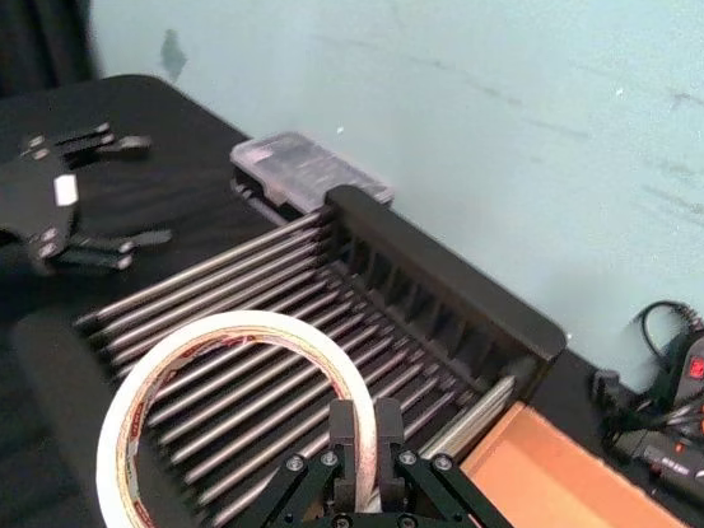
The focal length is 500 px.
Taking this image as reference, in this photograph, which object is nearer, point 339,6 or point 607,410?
point 607,410

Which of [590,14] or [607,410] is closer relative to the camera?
[590,14]

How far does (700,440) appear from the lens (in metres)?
0.322

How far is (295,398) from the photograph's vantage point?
0.351 metres

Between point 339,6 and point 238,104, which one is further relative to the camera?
point 238,104

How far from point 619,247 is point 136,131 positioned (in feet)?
1.862

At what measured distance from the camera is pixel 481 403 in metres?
0.287

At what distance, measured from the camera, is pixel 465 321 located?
348 millimetres

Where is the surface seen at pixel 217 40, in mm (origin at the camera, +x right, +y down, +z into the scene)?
(-172, -286, 632)

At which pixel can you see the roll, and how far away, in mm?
(231, 423), 332 mm

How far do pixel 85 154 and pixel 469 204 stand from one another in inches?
12.03

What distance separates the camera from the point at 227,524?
0.291m

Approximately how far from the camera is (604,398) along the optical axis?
37.3cm

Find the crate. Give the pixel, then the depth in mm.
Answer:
[363,311], 420 mm

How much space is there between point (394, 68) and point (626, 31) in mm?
195

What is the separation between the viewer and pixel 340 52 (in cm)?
48.5

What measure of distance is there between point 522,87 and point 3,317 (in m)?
0.442

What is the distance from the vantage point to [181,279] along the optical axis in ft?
1.129

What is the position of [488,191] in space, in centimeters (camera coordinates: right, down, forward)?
(11.5, -6.1, 42.4)
